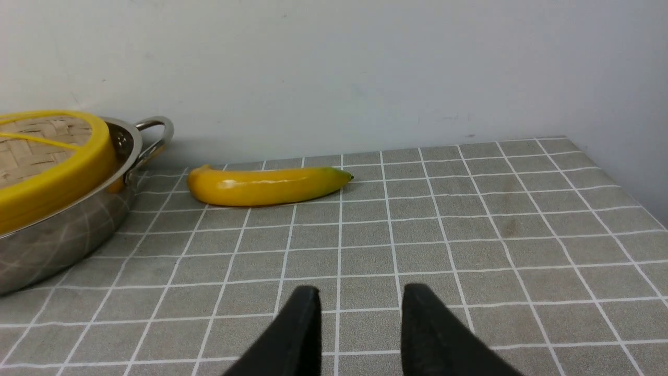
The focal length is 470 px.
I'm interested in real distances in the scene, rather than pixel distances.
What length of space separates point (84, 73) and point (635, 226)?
588 mm

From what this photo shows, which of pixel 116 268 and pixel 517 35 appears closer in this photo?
pixel 116 268

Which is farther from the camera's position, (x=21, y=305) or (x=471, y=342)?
(x=21, y=305)

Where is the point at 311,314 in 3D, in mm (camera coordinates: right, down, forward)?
(-7, 25, 99)

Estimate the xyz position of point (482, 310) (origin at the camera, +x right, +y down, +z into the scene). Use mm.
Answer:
(103, 85, 353)

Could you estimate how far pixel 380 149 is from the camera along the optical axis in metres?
0.60

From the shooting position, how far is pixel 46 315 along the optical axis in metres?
0.38

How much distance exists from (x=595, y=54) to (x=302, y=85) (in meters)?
0.34

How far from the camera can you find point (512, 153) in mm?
564

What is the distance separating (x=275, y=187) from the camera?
0.48 metres

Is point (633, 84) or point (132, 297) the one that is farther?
point (633, 84)

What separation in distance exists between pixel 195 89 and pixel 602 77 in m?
0.47

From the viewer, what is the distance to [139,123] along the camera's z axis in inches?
20.61

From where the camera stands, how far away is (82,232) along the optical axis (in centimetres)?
40.7

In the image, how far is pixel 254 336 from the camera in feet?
1.13

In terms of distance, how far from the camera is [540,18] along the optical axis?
1.691ft

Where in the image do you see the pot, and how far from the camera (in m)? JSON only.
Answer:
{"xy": [57, 234], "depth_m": 0.385}

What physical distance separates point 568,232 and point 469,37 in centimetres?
23.8
